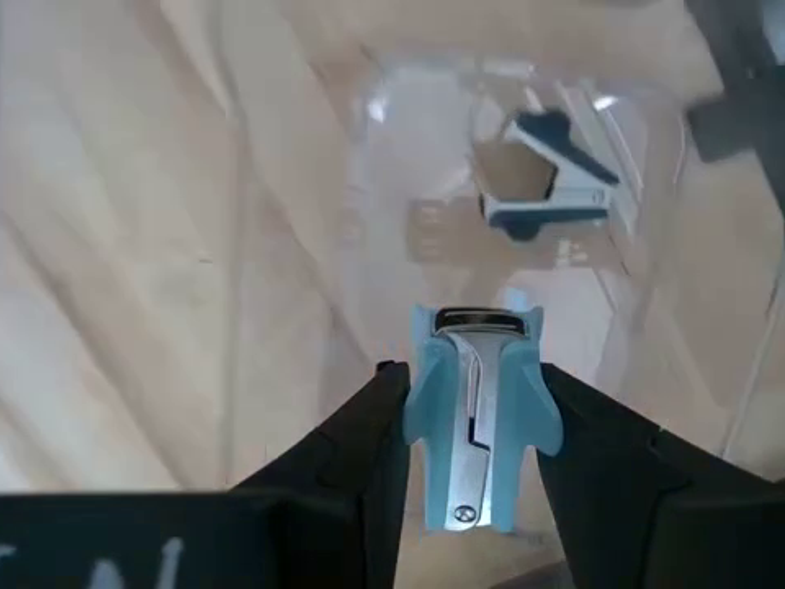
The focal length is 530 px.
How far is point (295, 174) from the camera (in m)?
0.25
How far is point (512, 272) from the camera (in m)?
0.24
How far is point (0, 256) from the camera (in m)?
0.28
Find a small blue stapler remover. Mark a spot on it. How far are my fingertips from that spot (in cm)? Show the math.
Where the fingertips would meet: pixel (475, 392), depth: about 11.0 cm
Small blue stapler remover: pixel (481, 414), depth: about 10.3 cm
Forward = object depth - fingertip depth = 10.3 - 11.0 = -0.7 cm
Right of the fingertips: about 0.1 cm
Down from the fingertips: about 0.3 cm
Distance = sqrt(forward^2 + right^2 + down^2) = sqrt((-0.7)^2 + 0.1^2 + 0.3^2) = 0.8 cm
